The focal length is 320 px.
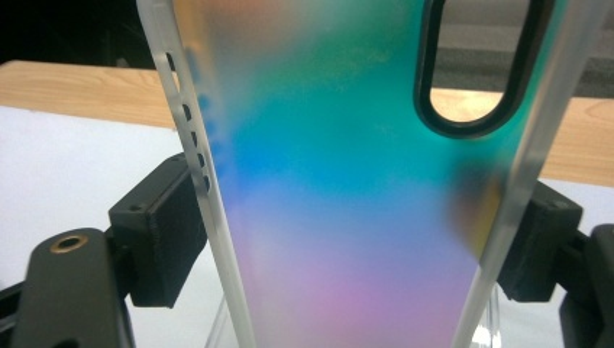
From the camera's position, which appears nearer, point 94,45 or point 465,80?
point 465,80

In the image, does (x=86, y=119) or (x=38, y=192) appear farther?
(x=86, y=119)

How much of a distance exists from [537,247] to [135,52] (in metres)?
1.73

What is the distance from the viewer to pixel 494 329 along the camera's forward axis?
15.9cm

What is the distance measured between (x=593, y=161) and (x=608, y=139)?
0.98 inches

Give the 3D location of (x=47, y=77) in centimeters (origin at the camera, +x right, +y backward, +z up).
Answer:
(-36.8, -44.3, 13.8)

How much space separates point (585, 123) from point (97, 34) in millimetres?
1655

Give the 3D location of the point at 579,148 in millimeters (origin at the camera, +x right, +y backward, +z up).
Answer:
(206, -234, 20)

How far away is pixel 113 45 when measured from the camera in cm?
139.3

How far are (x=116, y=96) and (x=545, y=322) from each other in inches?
17.87

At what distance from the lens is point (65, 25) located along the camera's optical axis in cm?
125.4

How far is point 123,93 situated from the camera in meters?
0.39

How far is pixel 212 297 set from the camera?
0.20 metres

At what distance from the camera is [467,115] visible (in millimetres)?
264

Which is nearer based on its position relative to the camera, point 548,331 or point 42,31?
point 548,331

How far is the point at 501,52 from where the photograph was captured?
1.16 meters

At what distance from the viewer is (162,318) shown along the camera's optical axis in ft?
0.65
